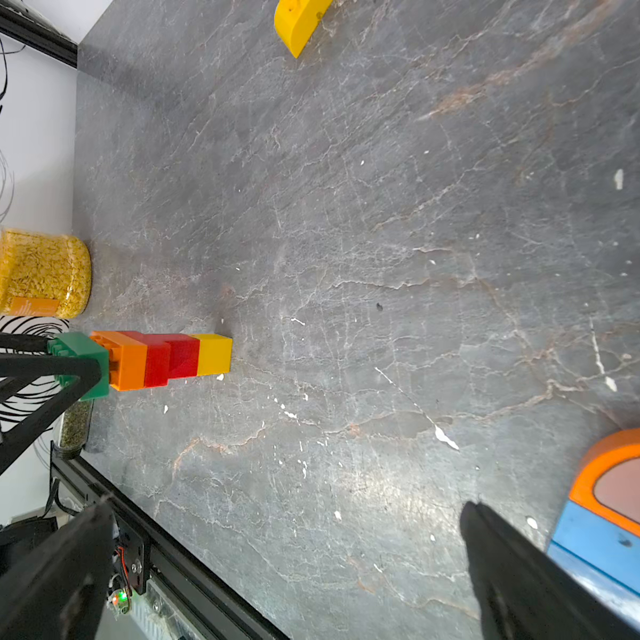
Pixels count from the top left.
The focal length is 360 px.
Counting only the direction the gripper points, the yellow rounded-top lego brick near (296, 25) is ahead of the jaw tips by twenty-nine centimetres.
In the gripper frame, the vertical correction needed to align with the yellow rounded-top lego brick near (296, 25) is sixteen centimetres up.
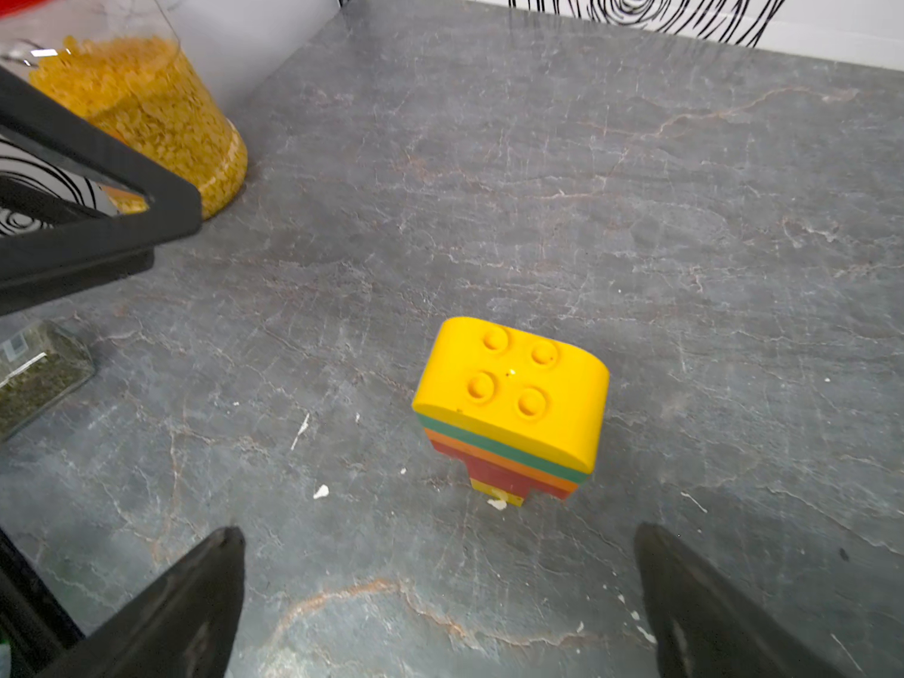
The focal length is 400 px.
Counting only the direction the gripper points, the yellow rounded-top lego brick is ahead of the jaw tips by four centimetres.
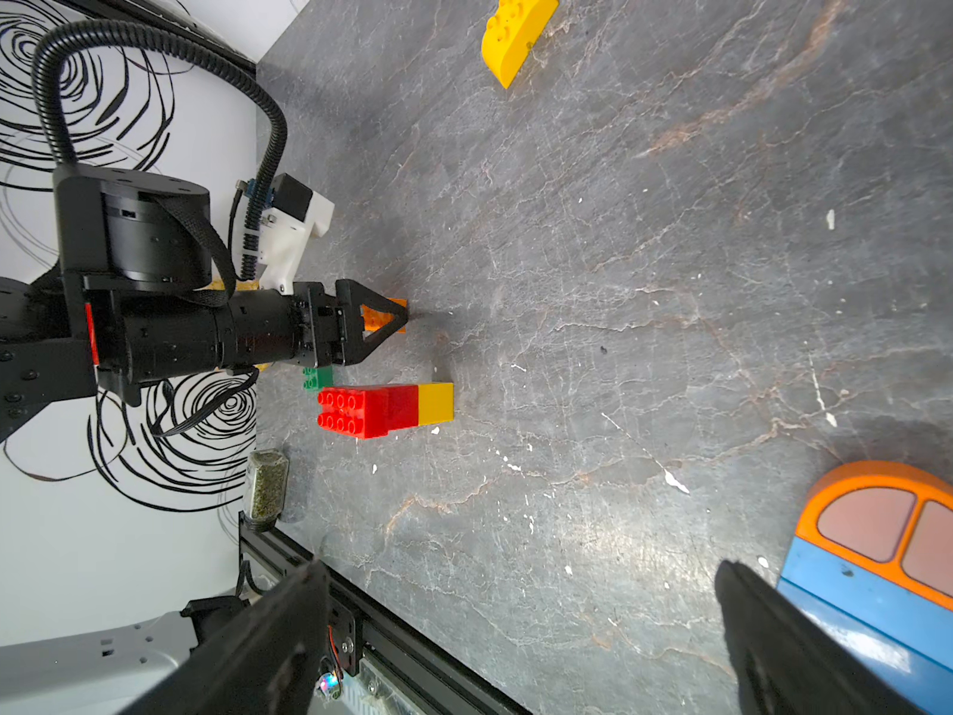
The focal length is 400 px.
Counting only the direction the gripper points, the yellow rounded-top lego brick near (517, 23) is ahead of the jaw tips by thirty centimetres.
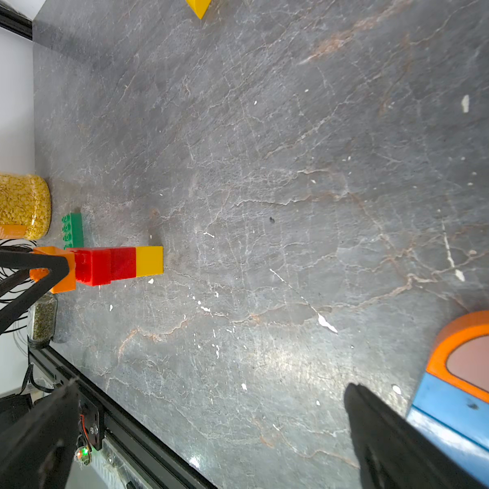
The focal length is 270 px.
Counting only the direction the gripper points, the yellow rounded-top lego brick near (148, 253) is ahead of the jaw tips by twenty-two centimetres.
